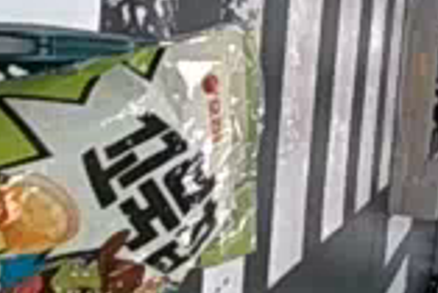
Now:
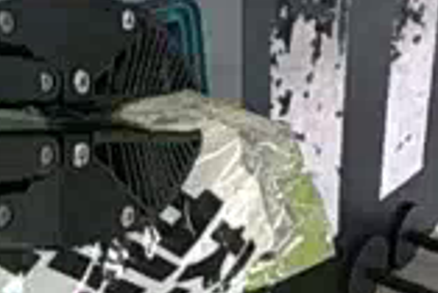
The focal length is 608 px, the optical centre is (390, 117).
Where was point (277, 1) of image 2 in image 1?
hidden
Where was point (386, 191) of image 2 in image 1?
out of view
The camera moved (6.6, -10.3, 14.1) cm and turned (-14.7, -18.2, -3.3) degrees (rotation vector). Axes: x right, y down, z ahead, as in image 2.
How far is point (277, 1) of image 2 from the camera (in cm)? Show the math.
In image 1: hidden, so can't triangulate
Depth ≈ 168.9 cm
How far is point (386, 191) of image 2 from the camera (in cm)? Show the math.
In image 1: out of view, so can't triangulate
Depth ≈ 263.9 cm
